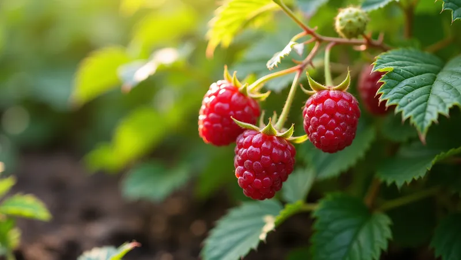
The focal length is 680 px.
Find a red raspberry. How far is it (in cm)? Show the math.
Location: (262, 164)
Edge pixels: (261, 199), (263, 134)
Size in pixels = sqrt((263 - 261)^2 + (199 - 134)^2) = 65 px
Actual size ≈ 2.1 cm
Distance from the camera = focal length * actual size / size in pixels = 680 * 2.1 / 65 = 22.0 cm
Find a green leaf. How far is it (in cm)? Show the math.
Location: (340, 157)
Edge pixels: (311, 168), (375, 136)
Size in pixels = sqrt((375 - 311)^2 + (168 - 136)^2) = 72 px
Actual size ≈ 2.8 cm
Distance from the camera = focal length * actual size / size in pixels = 680 * 2.8 / 72 = 26.4 cm
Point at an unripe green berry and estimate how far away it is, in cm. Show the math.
Location: (351, 22)
Edge pixels: (336, 30), (366, 14)
Size in pixels = sqrt((366 - 336)^2 + (30 - 14)^2) = 34 px
Actual size ≈ 1.2 cm
Distance from the camera = focal length * actual size / size in pixels = 680 * 1.2 / 34 = 24.0 cm
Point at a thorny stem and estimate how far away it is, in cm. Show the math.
Location: (294, 86)
Edge pixels: (277, 128), (317, 41)
Size in pixels = sqrt((317 - 277)^2 + (128 - 41)^2) = 96 px
Actual size ≈ 3.2 cm
Distance from the camera = focal length * actual size / size in pixels = 680 * 3.2 / 96 = 22.7 cm
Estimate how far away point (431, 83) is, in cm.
21.5
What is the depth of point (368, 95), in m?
0.255
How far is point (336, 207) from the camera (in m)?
0.261
